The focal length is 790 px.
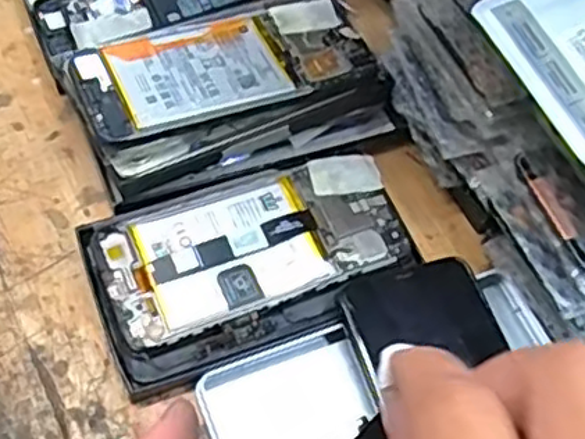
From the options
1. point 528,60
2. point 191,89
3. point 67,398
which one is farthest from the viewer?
point 191,89

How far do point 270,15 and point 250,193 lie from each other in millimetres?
111

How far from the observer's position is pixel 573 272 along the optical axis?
372mm

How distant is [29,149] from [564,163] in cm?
29.1

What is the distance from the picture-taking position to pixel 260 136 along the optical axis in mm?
438

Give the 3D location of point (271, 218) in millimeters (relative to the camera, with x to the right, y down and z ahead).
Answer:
(-11, 0, 429)

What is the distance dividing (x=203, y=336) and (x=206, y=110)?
0.119m

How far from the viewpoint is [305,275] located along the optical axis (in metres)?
0.417

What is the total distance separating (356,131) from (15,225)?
20.4cm

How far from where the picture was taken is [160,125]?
0.411 m

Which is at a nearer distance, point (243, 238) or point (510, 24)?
point (510, 24)

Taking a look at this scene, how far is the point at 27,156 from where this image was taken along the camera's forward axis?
0.448 meters

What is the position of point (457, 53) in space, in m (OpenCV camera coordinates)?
(0.084, -0.084, 0.404)

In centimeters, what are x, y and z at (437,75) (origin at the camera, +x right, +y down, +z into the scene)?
(7.8, -7.8, 43.0)

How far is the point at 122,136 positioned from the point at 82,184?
5.5 centimetres

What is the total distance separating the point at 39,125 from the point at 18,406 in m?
0.167

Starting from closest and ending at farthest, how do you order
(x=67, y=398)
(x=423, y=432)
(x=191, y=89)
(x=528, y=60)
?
(x=423, y=432)
(x=528, y=60)
(x=67, y=398)
(x=191, y=89)

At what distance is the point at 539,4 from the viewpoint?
0.345 metres

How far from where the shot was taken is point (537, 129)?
401 millimetres

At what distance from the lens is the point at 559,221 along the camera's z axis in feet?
1.247

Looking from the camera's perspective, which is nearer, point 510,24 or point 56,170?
point 510,24

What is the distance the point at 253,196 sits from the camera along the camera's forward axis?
434 mm

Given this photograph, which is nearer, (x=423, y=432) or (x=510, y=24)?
(x=423, y=432)
